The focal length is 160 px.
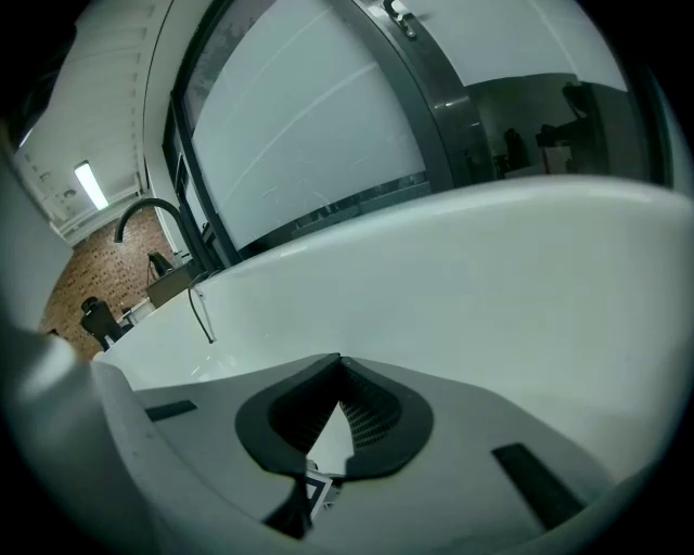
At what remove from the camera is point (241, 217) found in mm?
975

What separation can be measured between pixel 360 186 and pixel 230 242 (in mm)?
1287

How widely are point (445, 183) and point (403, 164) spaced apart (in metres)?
0.140

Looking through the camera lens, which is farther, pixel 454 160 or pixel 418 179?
pixel 418 179

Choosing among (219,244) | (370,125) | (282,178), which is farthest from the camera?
(219,244)

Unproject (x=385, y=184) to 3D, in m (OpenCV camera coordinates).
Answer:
(0.128, -0.291, 0.472)

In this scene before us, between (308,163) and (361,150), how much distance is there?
22.5cm

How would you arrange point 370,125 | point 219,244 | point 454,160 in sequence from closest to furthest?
point 454,160, point 370,125, point 219,244

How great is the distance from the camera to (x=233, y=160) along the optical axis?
742 mm

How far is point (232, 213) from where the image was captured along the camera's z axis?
1013 mm

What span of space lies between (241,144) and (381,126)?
767mm

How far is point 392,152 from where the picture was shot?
40.7 centimetres

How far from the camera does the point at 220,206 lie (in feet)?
3.497

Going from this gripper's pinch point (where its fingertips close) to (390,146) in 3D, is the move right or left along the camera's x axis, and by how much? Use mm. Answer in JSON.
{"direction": "right", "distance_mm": 142}

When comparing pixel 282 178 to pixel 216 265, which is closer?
pixel 216 265

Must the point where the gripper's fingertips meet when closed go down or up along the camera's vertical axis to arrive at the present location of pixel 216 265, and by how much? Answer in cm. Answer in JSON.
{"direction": "up", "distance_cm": 8.2}

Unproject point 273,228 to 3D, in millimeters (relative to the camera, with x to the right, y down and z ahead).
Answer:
(-396, -271, 855)

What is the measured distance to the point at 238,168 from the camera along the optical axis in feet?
2.478

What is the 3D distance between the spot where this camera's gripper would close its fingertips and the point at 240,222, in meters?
1.249

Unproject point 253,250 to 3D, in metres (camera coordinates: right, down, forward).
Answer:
(-0.673, -0.189, 1.107)

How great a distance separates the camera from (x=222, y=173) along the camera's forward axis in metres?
0.853

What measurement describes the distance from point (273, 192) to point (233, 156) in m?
0.421

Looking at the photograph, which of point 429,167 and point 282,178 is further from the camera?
point 282,178

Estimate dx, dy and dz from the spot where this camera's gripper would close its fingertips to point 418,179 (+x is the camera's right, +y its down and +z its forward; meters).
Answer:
(0.221, -0.338, 0.310)

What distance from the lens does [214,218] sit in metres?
1.142

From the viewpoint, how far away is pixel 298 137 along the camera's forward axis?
1.666 ft

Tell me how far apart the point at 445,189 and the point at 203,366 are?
1274 mm
